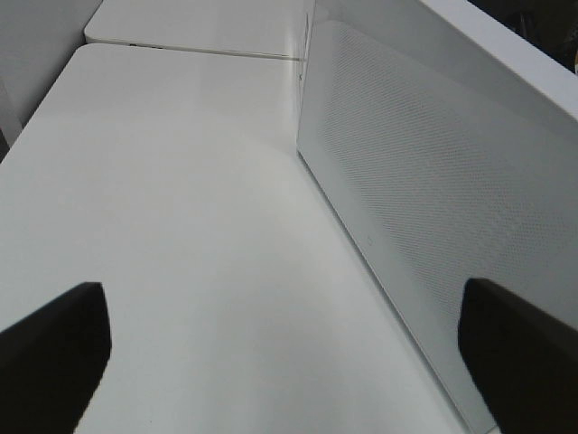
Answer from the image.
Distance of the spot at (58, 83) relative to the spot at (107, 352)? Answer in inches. 23 inches.
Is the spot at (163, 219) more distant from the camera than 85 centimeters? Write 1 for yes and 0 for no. 0
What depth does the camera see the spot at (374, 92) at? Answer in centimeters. 35 centimeters.
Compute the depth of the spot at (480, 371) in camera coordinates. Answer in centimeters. 11 centimeters.
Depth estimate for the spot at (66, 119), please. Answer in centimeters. 55 centimeters.
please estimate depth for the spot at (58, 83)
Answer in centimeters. 60 centimeters.
